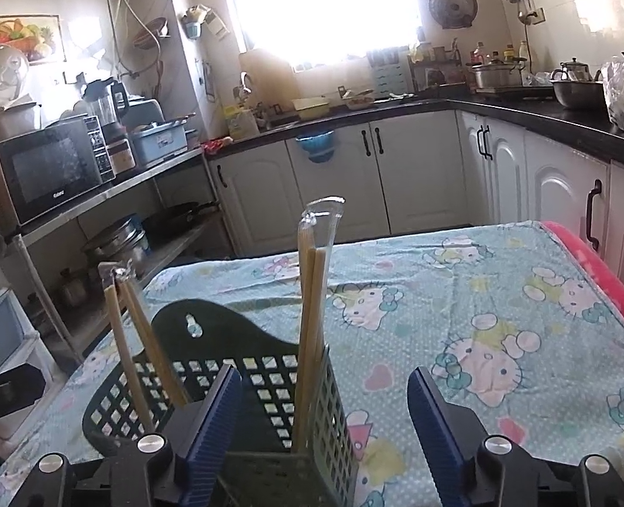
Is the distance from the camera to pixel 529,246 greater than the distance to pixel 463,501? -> yes
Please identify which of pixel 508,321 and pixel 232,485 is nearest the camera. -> pixel 232,485
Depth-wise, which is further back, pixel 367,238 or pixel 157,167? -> pixel 367,238
